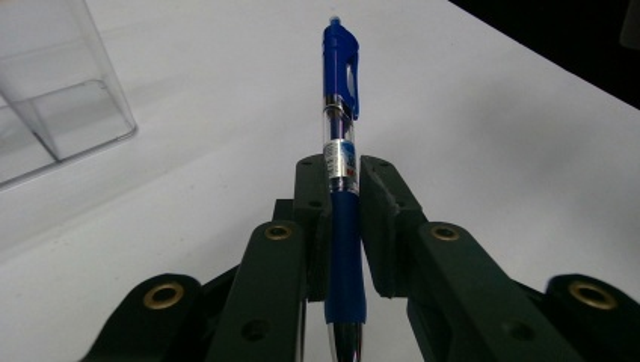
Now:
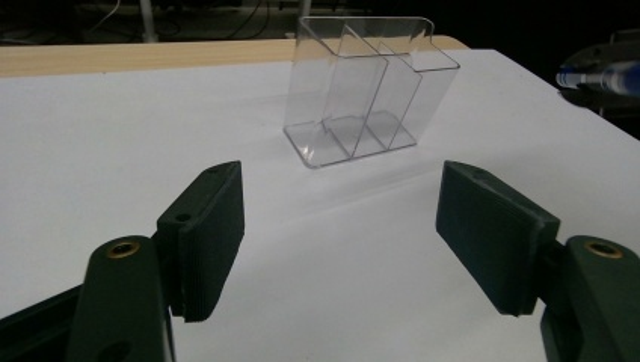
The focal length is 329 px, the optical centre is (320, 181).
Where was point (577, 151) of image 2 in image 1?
[436, 84]
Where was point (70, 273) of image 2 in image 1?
out of view
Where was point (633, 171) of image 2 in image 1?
[514, 99]
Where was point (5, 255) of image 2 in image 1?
out of view
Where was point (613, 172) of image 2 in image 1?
[485, 109]
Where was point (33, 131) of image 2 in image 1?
out of view
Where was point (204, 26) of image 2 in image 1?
out of view
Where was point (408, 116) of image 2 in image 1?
[30, 102]
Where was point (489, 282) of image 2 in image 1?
on the gripper
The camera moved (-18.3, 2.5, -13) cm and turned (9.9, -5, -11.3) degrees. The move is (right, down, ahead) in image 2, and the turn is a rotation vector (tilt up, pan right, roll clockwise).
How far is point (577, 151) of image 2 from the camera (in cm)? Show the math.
In image 1: (436, 84)
Lens distortion: small
With the camera's turn undone = (436, 84) rotated by (-9.9, 5, 11.3) degrees = (477, 168)
Disparity in x = 477 − 577 = -100 px
Pixels from centre = 477 − 320 = 157 px
Depth = (focal length × move right − pixels from centre × move ahead) ÷ disparity = (329 × (-18.3) − 157 × (-13)) ÷ (-100) = (-6020.7 − (-2041)) ÷ (-100) = -3979.7 ÷ (-100) = 39.8 cm
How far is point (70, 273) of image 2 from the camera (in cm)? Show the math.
In image 1: out of view, so can't triangulate
Depth by eye ≈ 18.3 cm
